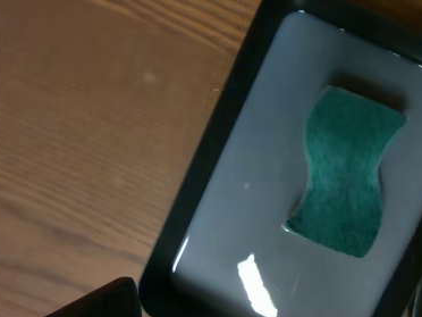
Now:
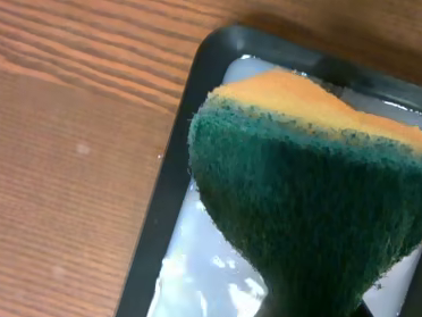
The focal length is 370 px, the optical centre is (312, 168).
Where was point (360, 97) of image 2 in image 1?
[390, 55]
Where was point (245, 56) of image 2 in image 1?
[300, 11]
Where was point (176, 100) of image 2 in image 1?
[235, 44]
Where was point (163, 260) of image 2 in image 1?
[209, 180]
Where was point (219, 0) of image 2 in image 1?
out of view
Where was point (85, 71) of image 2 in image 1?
[159, 9]
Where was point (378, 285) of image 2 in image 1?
[390, 225]
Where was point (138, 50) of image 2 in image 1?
out of view
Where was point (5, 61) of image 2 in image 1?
out of view
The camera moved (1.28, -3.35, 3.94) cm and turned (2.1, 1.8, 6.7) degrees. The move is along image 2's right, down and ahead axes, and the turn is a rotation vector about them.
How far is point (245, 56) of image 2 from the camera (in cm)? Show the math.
Match in image 1: (300, 11)
Lens distortion: small
Corrected for the turn = (300, 11) rotated by (-2.1, -1.8, -6.7) degrees = (271, 30)
Parallax in x = 271 - 245 = 26 px
Pixels from centre = 271 - 312 = -41 px
Depth = (focal length * move right - pixels from centre * move ahead) / parallax = (370 * 1.28 - (-41) * 3.94) / 26 = (473.6 - (-161.54)) / 26 = 635.14 / 26 = 24.4 cm
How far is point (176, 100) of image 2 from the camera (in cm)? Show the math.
Match in image 1: (235, 44)
Lens distortion: small
Corrected for the turn = (235, 44) rotated by (-2.1, -1.8, -6.7) degrees = (211, 68)
Parallax in x = 211 - 176 = 35 px
Pixels from centre = 211 - 312 = -101 px
Depth = (focal length * move right - pixels from centre * move ahead) / parallax = (370 * 1.28 - (-101) * 3.94) / 35 = (473.6 - (-397.94)) / 35 = 871.54 / 35 = 24.9 cm
